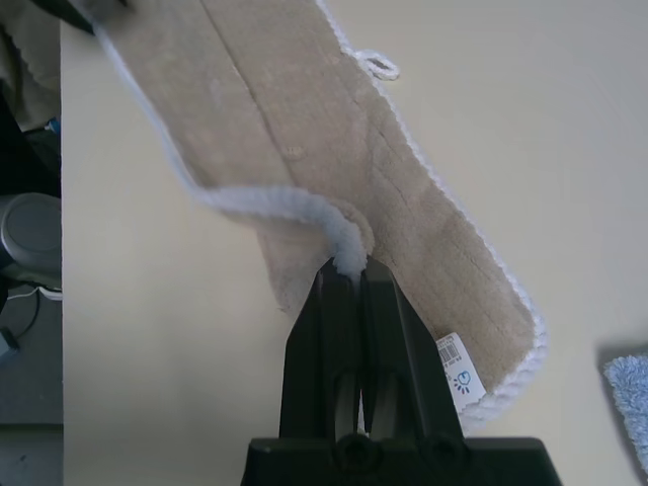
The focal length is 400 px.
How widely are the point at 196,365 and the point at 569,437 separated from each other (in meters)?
0.185

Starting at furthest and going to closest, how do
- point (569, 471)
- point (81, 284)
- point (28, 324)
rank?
point (28, 324) > point (81, 284) > point (569, 471)

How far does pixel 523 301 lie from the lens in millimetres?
212

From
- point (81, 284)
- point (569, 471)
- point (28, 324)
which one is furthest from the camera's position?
point (28, 324)

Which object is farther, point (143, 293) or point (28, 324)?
point (28, 324)

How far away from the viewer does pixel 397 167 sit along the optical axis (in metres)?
0.236

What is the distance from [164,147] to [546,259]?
232 mm

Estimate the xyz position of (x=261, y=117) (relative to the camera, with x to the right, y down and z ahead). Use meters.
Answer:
(-0.034, -0.075, 0.238)

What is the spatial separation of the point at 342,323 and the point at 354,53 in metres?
0.214

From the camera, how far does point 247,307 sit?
0.699ft

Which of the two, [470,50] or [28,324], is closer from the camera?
[470,50]

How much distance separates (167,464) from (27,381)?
864 mm

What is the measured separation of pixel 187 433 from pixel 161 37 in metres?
0.235

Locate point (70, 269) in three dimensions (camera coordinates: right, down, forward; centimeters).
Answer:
(-14.2, 1.6, 22.6)

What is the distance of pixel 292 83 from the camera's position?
247 mm

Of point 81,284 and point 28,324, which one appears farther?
point 28,324

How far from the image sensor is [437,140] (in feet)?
0.815

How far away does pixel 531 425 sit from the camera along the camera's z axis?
0.625 feet

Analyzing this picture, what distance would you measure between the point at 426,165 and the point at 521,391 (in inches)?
5.20

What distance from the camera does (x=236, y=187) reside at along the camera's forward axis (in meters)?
0.226

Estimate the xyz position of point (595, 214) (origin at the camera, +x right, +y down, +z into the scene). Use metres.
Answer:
(0.162, -0.017, 0.232)

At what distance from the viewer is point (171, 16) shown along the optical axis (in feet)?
0.846

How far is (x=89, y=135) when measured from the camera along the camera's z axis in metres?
0.242
